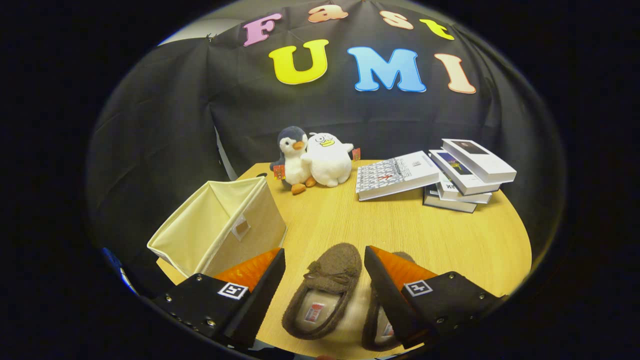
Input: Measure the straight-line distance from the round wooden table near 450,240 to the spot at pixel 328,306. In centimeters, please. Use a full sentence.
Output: The estimated distance from the spot at pixel 328,306 to the round wooden table near 450,240 is 30.4 cm.
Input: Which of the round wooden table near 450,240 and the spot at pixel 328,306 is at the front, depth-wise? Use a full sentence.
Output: Looking at the round wooden table near 450,240 and the spot at pixel 328,306, what sits nearer the lens is the spot at pixel 328,306.
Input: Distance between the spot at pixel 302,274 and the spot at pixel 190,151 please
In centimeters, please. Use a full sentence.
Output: The distance separating the spot at pixel 302,274 and the spot at pixel 190,151 is roughly 94.2 cm.
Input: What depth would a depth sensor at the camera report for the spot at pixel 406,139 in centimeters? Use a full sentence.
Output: The distance between the camera and the spot at pixel 406,139 comes out to 69.9 cm.
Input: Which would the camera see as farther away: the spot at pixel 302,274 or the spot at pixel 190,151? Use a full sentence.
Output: Given the spot at pixel 302,274 and the spot at pixel 190,151, the farther one from the lens is the spot at pixel 190,151.
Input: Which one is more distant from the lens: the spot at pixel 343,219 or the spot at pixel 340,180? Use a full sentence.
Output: For the spot at pixel 343,219 versus the spot at pixel 340,180, the deeper object is the spot at pixel 340,180.
